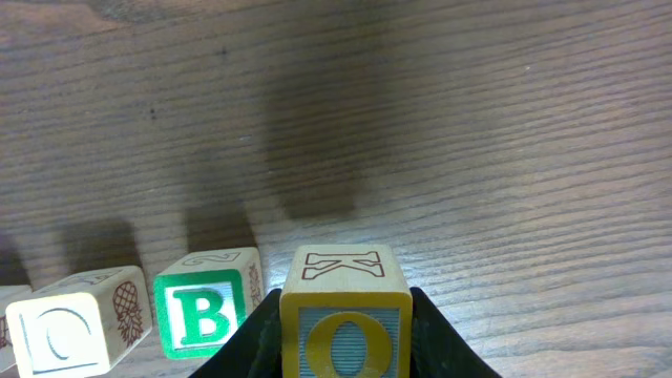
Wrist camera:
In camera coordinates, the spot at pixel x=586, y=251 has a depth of 150 millimeters.
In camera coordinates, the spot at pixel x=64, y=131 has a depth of 137 millimeters.
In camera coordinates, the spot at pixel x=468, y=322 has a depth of 151 millimeters.
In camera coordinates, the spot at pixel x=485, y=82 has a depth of 141 millimeters.
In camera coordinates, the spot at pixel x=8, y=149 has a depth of 137 millimeters.
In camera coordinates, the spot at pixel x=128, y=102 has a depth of 137 millimeters.
